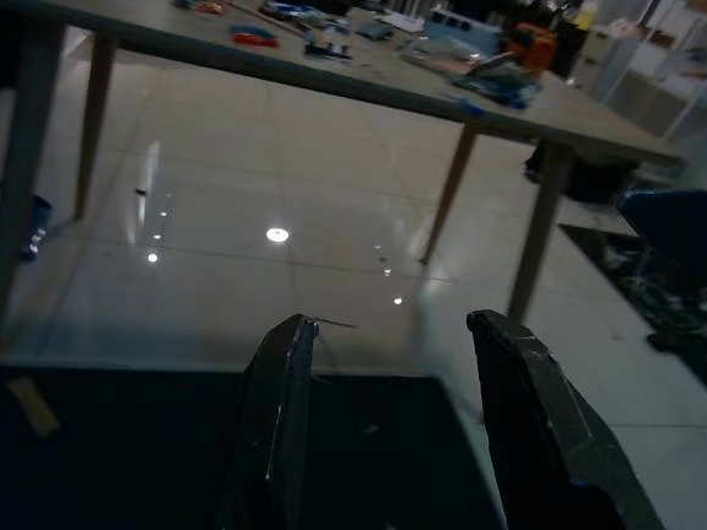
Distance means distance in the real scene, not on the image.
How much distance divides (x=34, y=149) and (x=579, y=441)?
909 millimetres

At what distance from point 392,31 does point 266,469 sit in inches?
42.62

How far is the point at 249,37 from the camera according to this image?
0.722 meters

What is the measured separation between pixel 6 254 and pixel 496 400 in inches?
37.35

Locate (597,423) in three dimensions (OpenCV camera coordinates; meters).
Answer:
(0.036, 0.024, 0.074)

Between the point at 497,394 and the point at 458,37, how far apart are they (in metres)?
1.199

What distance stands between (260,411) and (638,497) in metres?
0.053

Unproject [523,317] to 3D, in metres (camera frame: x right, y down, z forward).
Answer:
(0.369, 0.113, 1.083)

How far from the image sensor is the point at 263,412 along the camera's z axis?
0.251ft

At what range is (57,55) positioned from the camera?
2.376 ft

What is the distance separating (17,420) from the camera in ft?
2.848

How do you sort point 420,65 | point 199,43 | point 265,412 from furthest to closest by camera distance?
point 420,65 > point 199,43 > point 265,412

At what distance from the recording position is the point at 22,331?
102.5cm

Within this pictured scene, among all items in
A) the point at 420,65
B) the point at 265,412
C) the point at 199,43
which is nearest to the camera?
the point at 265,412

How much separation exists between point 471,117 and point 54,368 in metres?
0.902

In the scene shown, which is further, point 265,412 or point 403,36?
point 403,36

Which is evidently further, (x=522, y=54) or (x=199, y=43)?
(x=522, y=54)

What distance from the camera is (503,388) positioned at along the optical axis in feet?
0.283

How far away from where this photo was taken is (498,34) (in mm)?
1139

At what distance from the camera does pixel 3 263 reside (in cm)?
82.7

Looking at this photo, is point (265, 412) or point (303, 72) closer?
point (265, 412)

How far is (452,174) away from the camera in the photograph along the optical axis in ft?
4.708

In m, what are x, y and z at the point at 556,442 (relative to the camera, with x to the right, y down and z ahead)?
(0.028, 0.025, 0.069)
